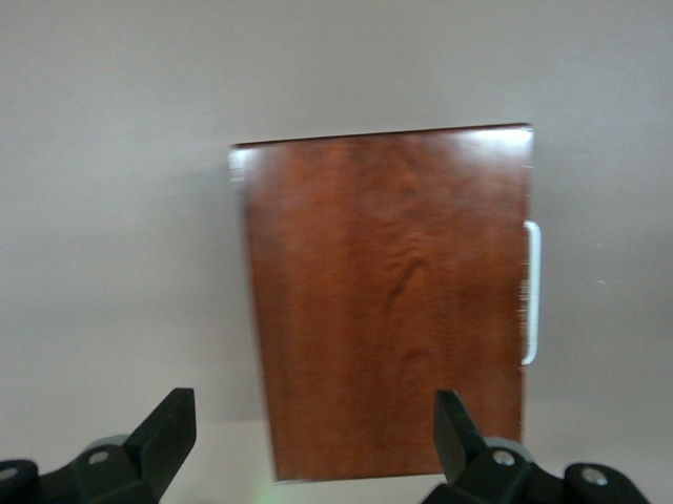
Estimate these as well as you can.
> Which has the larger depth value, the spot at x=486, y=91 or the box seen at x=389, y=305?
the spot at x=486, y=91
